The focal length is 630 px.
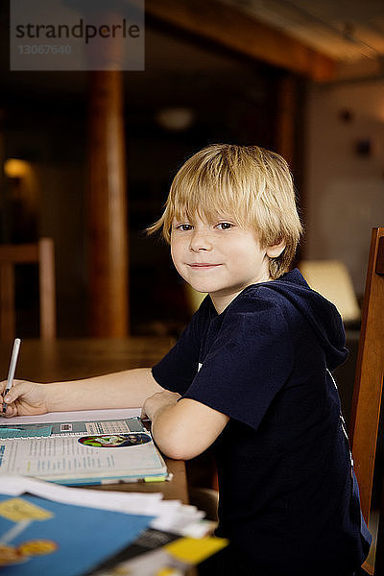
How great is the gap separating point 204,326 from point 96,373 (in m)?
0.37

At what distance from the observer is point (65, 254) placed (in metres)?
9.23

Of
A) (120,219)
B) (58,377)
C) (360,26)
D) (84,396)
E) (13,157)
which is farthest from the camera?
(13,157)

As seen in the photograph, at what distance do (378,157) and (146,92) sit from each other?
8.77 feet

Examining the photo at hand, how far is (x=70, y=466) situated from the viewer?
71 cm

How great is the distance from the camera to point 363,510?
1046mm

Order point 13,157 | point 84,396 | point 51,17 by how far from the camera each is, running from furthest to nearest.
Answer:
point 13,157 > point 51,17 > point 84,396

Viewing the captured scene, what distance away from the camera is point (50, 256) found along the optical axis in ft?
7.77

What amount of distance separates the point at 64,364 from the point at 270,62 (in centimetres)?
491

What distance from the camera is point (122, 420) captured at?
938mm

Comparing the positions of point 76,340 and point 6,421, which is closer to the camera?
point 6,421

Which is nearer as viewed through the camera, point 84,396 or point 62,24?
point 84,396

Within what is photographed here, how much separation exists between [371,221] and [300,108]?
1.47m

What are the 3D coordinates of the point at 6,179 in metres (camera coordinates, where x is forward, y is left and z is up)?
(8.34, 2.46, 1.44)

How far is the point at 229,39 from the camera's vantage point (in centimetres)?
501

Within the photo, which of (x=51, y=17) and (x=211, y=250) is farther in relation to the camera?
(x=51, y=17)

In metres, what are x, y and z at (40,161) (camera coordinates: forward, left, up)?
(8.67, 2.08, 1.74)

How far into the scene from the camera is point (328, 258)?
680 cm

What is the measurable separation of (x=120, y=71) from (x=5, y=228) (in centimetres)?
449

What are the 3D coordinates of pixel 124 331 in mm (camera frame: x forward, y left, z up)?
(4445, 478, -308)

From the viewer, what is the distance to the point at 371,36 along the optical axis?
5.66 metres

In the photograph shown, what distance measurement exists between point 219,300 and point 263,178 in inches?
8.4

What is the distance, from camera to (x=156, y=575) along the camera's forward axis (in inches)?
18.3
